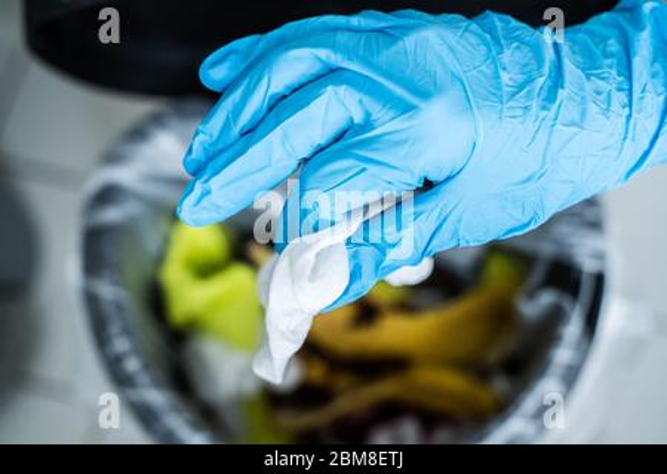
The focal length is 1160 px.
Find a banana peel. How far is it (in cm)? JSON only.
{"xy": [403, 393], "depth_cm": 64.9}
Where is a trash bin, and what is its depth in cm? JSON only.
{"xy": [153, 341], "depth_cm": 63.5}
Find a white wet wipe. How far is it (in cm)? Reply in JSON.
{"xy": [309, 291], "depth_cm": 47.9}
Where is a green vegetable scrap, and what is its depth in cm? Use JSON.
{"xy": [211, 286], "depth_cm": 64.2}
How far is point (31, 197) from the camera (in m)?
0.745
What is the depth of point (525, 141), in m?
0.487
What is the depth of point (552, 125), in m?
0.490
